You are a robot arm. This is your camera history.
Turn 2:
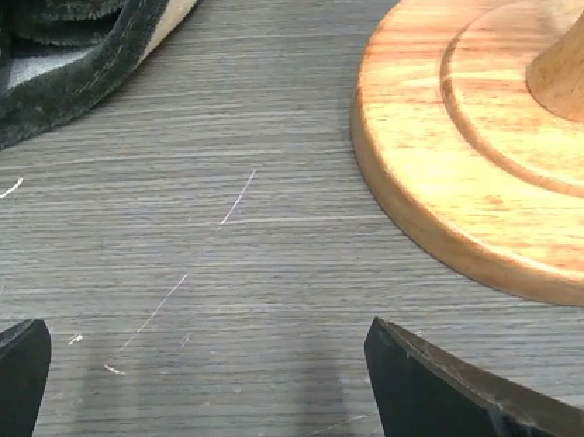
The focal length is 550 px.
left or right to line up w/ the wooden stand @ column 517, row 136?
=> right
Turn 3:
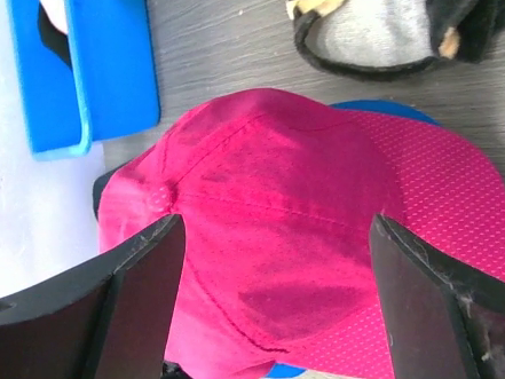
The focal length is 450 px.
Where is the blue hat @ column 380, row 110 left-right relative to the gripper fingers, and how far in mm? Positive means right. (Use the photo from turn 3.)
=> +73
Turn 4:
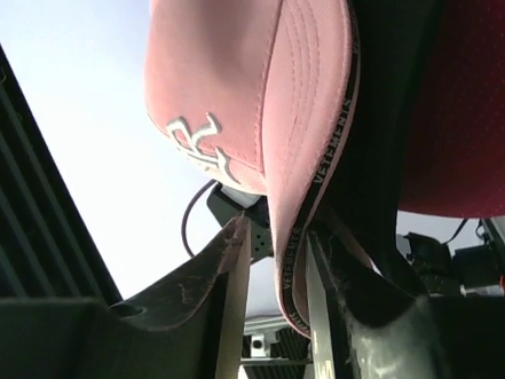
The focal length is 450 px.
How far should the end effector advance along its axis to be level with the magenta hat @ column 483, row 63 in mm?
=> 39
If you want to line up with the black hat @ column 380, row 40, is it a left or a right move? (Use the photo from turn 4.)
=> right
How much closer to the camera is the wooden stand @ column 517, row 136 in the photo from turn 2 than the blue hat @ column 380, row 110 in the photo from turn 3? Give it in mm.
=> 133
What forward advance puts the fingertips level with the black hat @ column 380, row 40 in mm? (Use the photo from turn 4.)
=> 41
